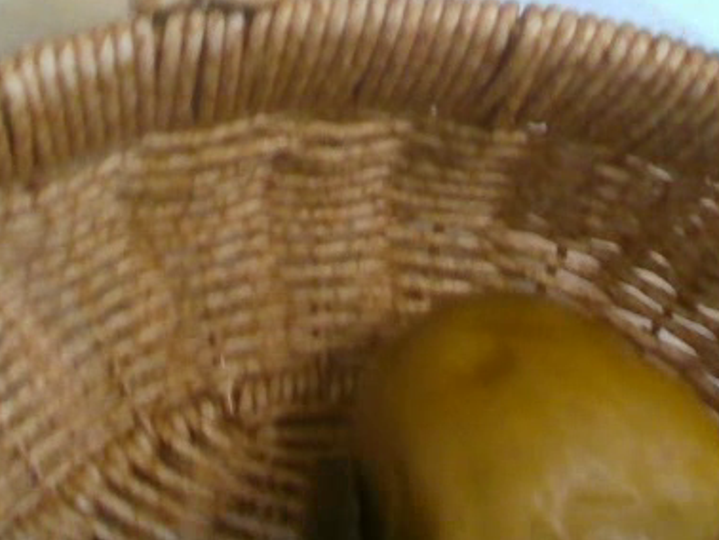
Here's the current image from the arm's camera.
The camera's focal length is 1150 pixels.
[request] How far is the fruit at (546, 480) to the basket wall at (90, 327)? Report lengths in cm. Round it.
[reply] roughly 9 cm
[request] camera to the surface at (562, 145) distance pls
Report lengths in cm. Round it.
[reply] 20 cm or so.
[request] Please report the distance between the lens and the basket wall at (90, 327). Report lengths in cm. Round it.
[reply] Approximately 20 cm.
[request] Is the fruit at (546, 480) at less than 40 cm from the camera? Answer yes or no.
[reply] Yes
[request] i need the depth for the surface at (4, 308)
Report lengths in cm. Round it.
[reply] The camera is 19 cm from the surface at (4, 308).
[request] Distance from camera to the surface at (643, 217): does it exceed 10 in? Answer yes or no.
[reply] No
